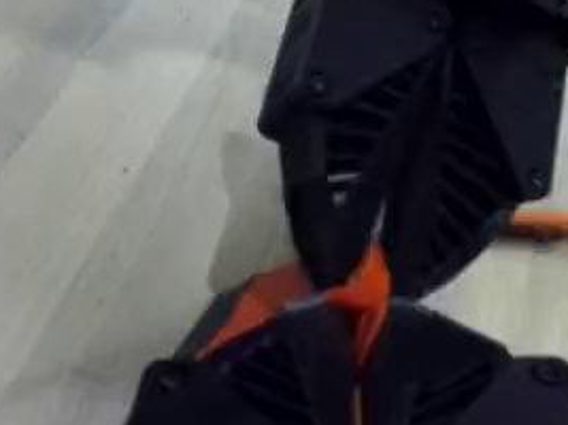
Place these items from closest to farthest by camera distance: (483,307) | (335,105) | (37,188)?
(335,105)
(37,188)
(483,307)

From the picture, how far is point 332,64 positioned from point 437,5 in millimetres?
44

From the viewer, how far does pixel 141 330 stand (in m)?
0.299

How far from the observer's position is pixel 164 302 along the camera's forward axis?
308 mm

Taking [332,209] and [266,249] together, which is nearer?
[332,209]

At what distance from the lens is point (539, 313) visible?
13.94 inches

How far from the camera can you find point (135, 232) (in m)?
0.321

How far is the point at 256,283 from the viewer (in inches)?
10.99

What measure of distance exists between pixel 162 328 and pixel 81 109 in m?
0.107

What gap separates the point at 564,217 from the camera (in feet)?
1.243

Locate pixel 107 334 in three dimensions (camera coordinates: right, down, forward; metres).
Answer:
(-0.065, 0.046, 0.295)

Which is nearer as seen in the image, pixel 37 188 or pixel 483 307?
pixel 37 188

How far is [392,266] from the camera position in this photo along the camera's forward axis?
0.758 feet

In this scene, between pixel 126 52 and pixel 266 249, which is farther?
pixel 126 52

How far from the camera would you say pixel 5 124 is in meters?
0.333

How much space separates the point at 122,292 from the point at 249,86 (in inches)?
5.00

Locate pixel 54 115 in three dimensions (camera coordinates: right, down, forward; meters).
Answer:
(-0.096, -0.040, 0.342)

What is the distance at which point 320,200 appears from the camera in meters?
0.222

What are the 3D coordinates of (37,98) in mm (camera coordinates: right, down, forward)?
(-104, -48, 344)

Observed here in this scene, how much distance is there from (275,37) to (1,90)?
13.5cm

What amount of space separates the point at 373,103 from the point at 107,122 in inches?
6.15

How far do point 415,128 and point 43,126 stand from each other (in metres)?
0.172

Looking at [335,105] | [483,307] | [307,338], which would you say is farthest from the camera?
[483,307]
